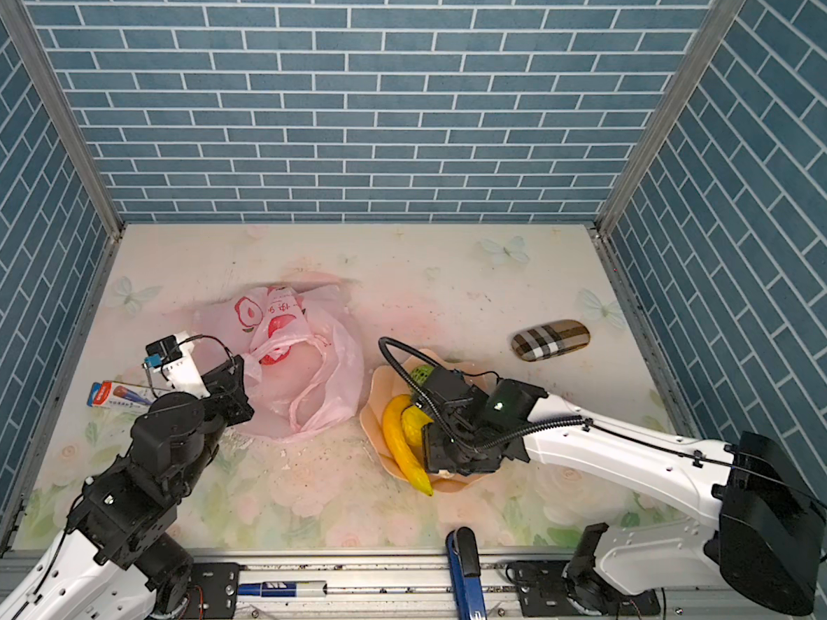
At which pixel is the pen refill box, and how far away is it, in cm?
(99, 392), 94.1 cm
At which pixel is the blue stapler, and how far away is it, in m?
(462, 541), 0.764 m
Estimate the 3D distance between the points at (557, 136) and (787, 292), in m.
0.496
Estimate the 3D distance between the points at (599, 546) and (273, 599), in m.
0.453
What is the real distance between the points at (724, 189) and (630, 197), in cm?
29.2
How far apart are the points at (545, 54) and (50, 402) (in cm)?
114.4
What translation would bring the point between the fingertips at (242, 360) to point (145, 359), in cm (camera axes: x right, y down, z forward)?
-9.2, -2.4, -12.7
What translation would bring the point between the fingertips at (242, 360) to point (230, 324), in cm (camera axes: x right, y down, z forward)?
-5.5, -3.4, 17.6
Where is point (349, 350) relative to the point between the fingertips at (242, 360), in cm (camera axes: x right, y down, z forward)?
15.6, 0.6, 13.0
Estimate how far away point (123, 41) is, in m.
0.931
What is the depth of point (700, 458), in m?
0.463
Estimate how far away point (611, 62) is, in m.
0.963
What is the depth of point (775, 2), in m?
0.801
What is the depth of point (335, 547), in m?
0.799
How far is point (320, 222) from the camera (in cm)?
128.0
